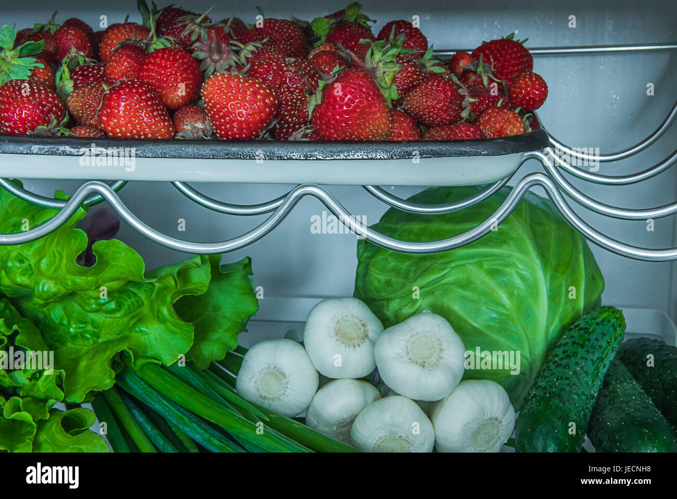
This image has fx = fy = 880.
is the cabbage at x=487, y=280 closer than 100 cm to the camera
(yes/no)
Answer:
Yes
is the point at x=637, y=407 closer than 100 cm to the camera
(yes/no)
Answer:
Yes
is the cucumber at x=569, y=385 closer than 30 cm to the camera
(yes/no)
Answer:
No
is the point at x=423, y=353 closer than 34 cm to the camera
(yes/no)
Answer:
No
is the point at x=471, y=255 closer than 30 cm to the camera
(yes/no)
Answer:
No
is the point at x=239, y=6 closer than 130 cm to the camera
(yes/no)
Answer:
Yes
